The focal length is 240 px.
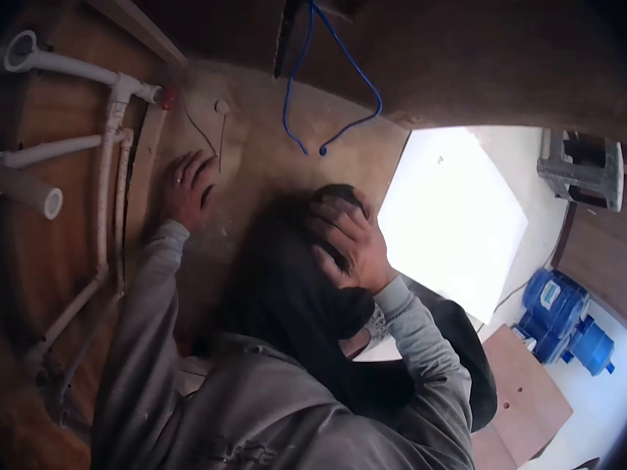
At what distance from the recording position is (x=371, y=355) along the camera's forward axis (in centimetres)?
82.3

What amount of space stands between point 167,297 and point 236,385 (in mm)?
162

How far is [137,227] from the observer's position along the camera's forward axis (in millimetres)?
422

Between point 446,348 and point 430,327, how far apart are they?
5.6 centimetres

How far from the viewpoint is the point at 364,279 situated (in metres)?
0.351

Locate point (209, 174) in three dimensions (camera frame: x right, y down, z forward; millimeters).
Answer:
(-205, -122, 433)

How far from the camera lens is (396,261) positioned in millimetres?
607

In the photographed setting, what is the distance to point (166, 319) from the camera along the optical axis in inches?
10.39

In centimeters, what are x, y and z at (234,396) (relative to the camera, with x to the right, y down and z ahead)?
(-8.9, 18.4, 21.7)

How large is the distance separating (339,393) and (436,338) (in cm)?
21.4

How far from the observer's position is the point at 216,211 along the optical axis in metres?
0.473

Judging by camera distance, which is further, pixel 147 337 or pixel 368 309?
pixel 368 309

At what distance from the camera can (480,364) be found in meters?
0.371

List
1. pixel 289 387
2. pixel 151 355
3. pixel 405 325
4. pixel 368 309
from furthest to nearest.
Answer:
pixel 368 309 → pixel 405 325 → pixel 289 387 → pixel 151 355

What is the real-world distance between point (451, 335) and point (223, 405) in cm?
49.0

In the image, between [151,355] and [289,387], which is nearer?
[151,355]

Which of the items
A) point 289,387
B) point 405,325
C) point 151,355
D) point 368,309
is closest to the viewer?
point 151,355

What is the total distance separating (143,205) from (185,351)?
0.374 m

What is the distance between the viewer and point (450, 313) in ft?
1.692

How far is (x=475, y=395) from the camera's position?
0.298 m

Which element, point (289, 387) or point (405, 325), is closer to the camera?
point (289, 387)

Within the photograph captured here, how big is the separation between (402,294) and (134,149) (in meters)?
0.589

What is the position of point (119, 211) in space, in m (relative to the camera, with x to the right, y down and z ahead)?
(-0.421, -0.059, 0.395)
